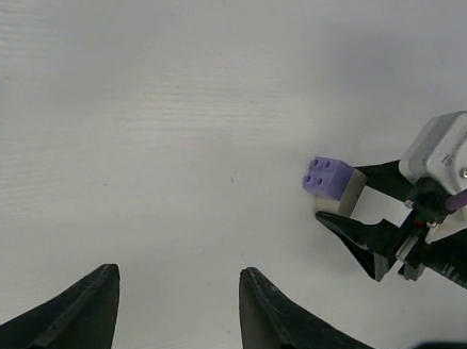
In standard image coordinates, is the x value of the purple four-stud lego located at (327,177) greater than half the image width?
yes

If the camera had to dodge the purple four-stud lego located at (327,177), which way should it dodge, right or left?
left

